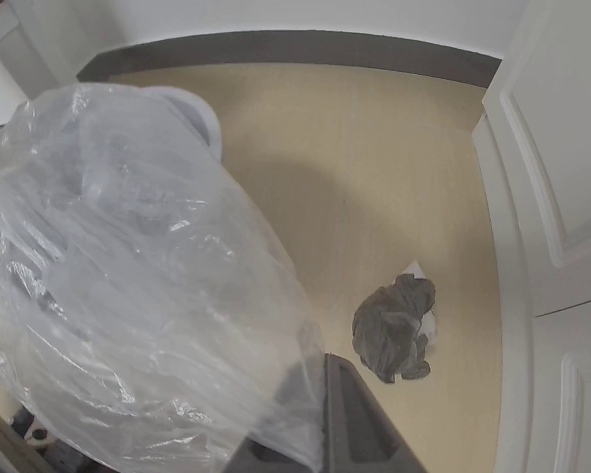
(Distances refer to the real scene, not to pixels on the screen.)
Judging from the image, how far is the spot at (409, 373) from the spot at (448, 309)?
Approx. 0.137m.

Measure the straight-line distance from the spot at (424, 404) to the spot at (353, 40).
Approx. 0.727m.

Which is more close to camera, the spot at (275, 9) or the spot at (424, 404)?
The spot at (424, 404).

